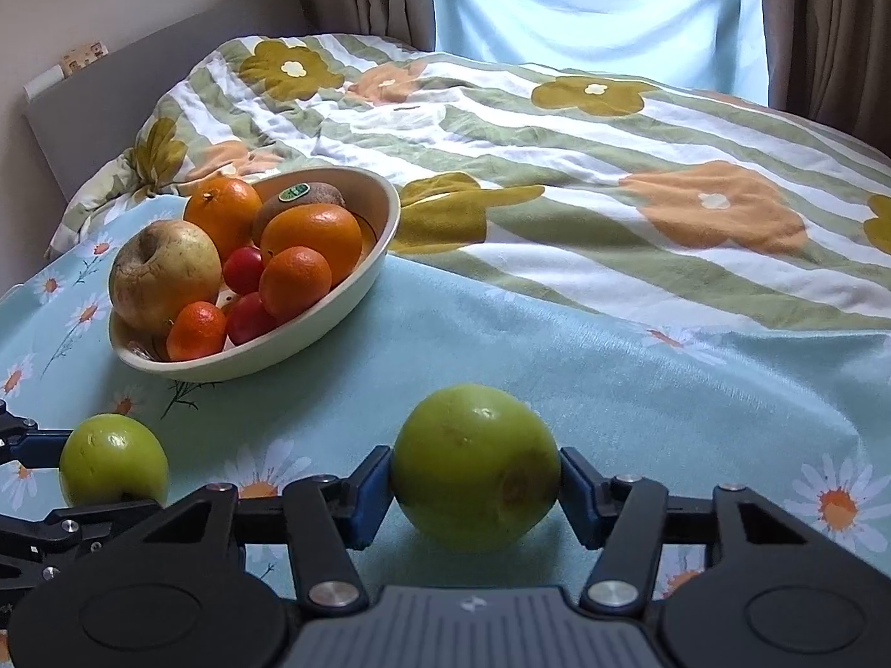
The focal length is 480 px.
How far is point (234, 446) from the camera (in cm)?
20.3
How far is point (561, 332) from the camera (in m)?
0.227
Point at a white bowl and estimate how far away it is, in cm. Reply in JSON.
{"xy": [369, 195], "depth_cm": 29.2}
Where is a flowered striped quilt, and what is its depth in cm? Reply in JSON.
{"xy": [644, 200], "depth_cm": 60.7}
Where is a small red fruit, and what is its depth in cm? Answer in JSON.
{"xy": [241, 272], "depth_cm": 25.6}
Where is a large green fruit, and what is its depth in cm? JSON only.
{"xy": [474, 462], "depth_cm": 11.6}
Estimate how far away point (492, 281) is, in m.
0.535
